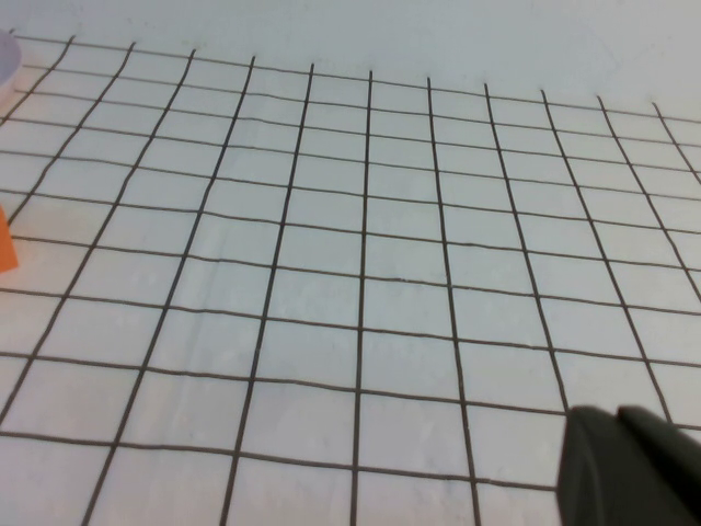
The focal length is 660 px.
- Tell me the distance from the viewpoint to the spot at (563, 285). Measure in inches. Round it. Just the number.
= 14
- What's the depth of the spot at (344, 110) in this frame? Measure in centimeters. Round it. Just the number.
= 46
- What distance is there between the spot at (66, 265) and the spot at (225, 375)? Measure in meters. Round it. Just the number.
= 0.10
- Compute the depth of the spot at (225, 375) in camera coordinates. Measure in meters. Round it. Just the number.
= 0.28
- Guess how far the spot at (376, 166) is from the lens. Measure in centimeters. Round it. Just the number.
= 41
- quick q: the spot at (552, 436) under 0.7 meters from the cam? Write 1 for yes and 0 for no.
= 1
